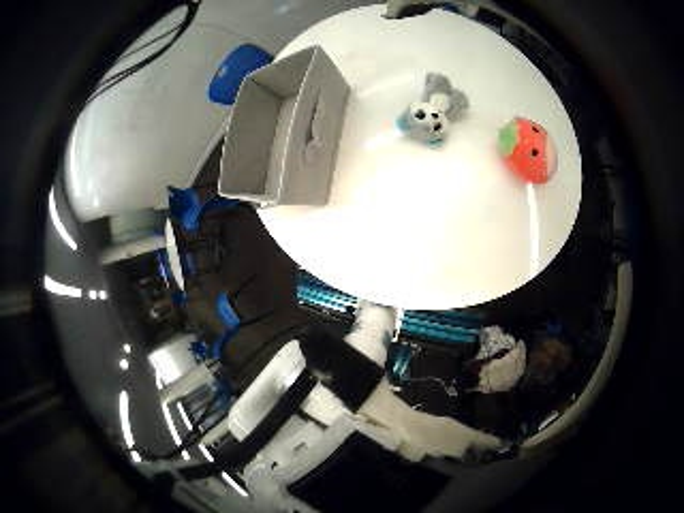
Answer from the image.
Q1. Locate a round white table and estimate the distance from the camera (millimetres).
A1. (407, 225), 319 mm

